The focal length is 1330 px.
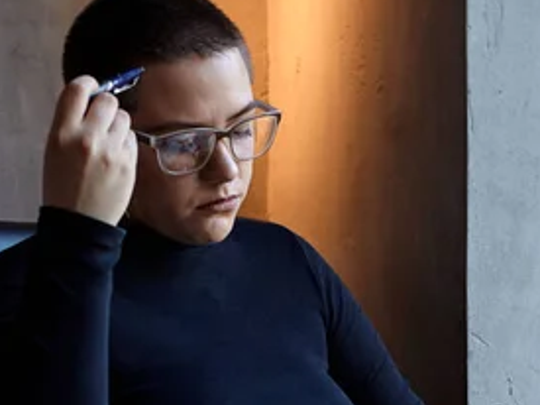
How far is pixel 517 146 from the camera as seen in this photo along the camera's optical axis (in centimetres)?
181

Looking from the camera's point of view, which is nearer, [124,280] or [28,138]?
[124,280]

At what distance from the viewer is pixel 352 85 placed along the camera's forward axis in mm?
2087

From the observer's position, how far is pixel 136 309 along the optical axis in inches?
51.8

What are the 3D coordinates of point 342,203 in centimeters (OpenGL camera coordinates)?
(11, 0, -210)

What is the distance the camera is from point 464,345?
5.78 ft

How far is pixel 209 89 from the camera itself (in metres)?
1.36

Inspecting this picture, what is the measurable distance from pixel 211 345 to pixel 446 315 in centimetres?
57

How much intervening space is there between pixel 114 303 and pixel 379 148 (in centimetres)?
79

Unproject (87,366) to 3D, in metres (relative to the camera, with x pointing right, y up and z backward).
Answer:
(-0.15, -0.14, -1.12)

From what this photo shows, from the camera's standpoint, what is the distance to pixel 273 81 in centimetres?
232

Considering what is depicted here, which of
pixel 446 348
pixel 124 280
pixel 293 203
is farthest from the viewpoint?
pixel 293 203

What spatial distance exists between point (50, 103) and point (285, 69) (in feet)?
1.44

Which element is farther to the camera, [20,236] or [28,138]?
[28,138]

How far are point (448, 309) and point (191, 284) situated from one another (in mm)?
538

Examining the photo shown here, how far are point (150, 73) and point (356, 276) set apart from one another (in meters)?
0.78

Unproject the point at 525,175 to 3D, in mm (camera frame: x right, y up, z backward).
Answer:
(346, 36, -1813)

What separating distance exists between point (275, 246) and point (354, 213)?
57 centimetres

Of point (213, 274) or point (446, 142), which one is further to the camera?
point (446, 142)

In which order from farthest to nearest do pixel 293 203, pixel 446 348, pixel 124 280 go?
pixel 293 203
pixel 446 348
pixel 124 280

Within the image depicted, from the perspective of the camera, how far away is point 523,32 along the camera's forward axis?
183cm

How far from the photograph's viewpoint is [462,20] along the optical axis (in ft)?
5.92

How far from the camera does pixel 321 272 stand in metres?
1.52
